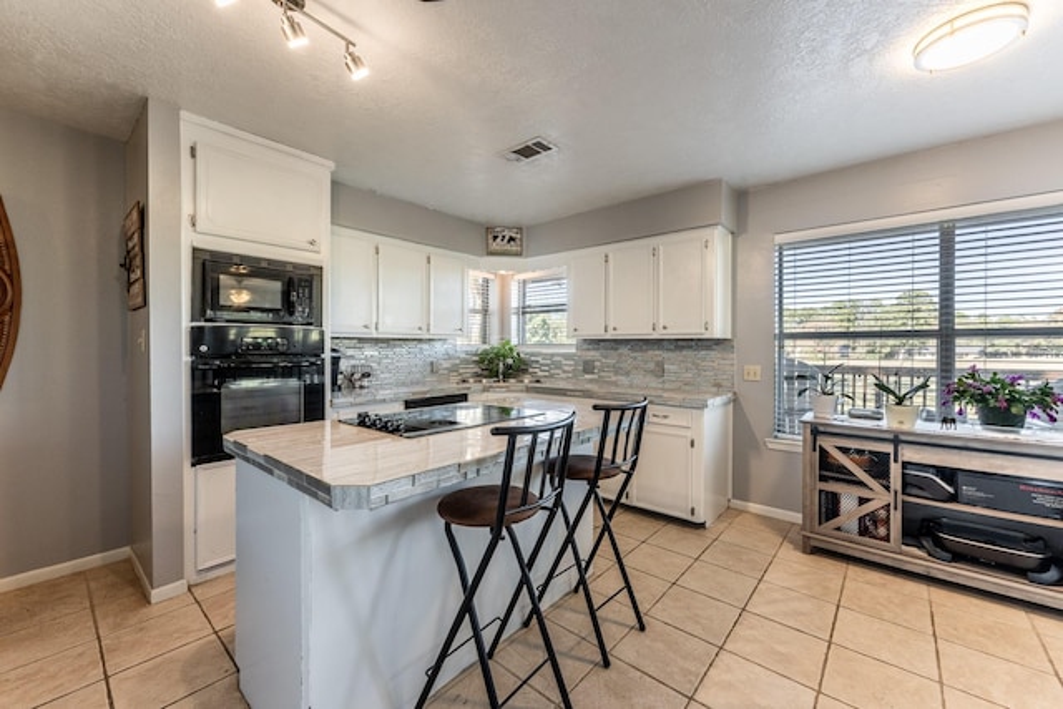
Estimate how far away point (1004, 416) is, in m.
2.359
